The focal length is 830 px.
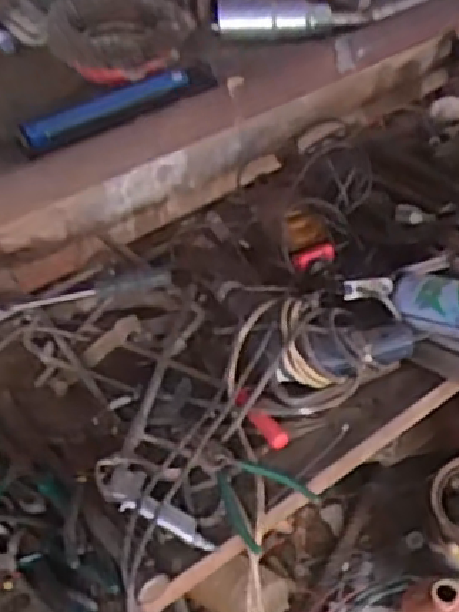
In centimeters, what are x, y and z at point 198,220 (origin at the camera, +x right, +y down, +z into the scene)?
(-3.9, -11.3, 110.4)

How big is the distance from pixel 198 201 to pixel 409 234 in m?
0.336

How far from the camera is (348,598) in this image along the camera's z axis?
117.9 centimetres

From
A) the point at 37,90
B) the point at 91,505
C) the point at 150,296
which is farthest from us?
the point at 150,296

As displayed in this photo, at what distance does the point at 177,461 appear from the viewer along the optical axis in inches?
32.85

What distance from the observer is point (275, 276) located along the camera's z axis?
0.992 meters

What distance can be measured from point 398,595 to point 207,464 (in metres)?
0.510

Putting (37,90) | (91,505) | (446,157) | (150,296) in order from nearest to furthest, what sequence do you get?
(37,90) < (91,505) < (150,296) < (446,157)

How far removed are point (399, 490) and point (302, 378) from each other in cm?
49.4

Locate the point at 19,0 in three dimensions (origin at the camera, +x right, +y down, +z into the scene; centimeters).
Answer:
(-15.0, -22.1, 62.1)

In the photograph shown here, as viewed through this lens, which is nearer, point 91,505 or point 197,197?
point 91,505

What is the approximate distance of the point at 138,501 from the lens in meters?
0.790

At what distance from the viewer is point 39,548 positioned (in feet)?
2.605

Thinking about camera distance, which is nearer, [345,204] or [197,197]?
[345,204]

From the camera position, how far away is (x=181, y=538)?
79.0 cm

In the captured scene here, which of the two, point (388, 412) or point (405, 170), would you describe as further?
point (405, 170)

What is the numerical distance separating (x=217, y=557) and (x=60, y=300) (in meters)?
0.359

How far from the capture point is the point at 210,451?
835 mm

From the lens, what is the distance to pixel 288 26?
1.846 feet

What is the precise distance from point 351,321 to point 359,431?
0.124 m

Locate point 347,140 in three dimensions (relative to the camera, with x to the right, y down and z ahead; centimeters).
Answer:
(16.2, -22.7, 112.8)

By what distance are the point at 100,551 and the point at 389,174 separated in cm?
60.2

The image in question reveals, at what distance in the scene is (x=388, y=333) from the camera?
902 millimetres
